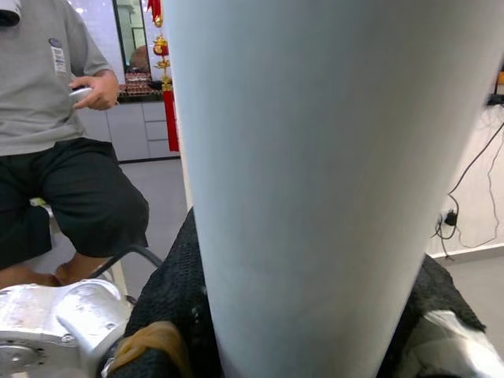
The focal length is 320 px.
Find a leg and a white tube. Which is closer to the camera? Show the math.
Leg: at (83, 179), depth ~ 88.1 cm
White tube: at (327, 112), depth ~ 4.3 cm
Comparison: 4.3 < 88.1
Closer to the camera: white tube
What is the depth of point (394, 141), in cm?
4.5
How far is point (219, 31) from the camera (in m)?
0.043
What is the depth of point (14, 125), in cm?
86.6
